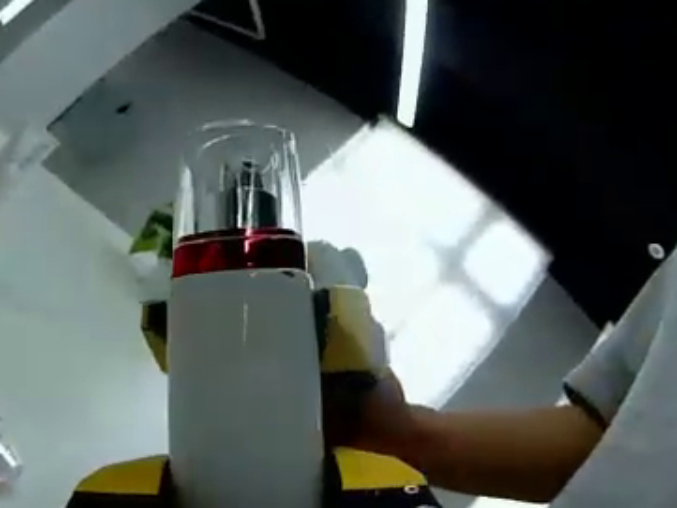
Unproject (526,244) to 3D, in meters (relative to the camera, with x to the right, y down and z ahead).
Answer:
(1.417, -0.084, 2.747)

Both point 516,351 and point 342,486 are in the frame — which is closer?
point 342,486

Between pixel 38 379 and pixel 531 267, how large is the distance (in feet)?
9.701

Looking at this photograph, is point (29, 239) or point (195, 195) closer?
point (195, 195)

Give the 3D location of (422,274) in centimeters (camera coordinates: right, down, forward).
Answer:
(56.6, 13.1, 261.2)

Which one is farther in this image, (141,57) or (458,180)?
(141,57)

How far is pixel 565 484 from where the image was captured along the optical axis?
0.271 meters

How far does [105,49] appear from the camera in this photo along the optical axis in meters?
2.372

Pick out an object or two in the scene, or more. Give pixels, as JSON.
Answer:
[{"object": "clear plastic cap", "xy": [240, 180]}]

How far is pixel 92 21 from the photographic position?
2.112 m

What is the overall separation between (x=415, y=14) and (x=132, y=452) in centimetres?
208.3

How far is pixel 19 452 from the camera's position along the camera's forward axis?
0.203 metres

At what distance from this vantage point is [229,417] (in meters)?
0.082

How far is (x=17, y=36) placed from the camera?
1761mm

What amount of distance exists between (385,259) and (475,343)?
32.57 inches

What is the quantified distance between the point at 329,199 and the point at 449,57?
131.7cm

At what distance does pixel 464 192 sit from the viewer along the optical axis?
2.845 metres

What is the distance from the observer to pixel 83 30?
210.3 centimetres
